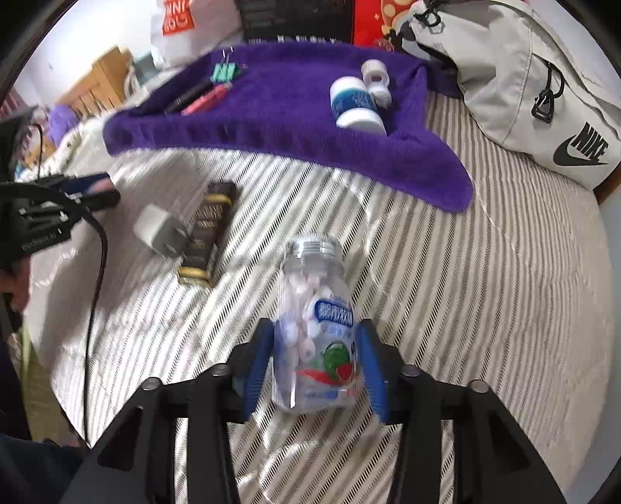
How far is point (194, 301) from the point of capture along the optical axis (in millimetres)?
134

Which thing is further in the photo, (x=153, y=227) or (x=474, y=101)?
(x=474, y=101)

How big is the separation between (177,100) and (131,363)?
0.294 m

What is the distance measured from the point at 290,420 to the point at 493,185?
234 mm

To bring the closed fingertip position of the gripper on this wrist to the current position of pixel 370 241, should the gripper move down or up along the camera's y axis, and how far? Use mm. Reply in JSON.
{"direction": "up", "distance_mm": 50}

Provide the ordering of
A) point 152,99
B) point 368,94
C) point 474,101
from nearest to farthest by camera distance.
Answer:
point 368,94 → point 474,101 → point 152,99

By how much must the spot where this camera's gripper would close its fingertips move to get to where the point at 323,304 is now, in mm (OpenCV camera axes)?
(2, -19, -28)

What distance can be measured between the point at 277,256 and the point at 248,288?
0.086 feet

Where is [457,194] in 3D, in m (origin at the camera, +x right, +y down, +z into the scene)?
(0.099, -0.048, 0.141)

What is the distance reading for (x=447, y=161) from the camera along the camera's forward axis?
0.417ft

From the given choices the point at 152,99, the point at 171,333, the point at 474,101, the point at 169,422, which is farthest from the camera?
the point at 152,99

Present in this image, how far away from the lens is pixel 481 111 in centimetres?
17.0

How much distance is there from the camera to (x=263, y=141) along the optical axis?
0.159 metres

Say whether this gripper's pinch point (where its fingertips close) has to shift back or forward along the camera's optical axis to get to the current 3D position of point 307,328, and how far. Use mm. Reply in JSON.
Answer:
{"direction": "back", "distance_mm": 34}

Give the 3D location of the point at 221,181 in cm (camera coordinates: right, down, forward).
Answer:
(-6.9, -6.0, 15.8)

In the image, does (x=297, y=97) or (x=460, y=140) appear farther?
(x=297, y=97)

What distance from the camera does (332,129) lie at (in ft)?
0.436

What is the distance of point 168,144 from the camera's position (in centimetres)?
18.6

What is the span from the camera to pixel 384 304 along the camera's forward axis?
0.422 feet

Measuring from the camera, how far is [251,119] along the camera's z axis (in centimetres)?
14.3

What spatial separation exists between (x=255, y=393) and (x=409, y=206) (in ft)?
0.472

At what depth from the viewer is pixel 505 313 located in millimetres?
120

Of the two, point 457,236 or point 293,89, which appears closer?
point 457,236

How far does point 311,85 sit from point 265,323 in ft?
0.824

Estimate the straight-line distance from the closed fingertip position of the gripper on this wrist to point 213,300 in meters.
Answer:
0.064

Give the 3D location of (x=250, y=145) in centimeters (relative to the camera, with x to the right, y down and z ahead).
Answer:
(-5.2, -9.4, 16.8)
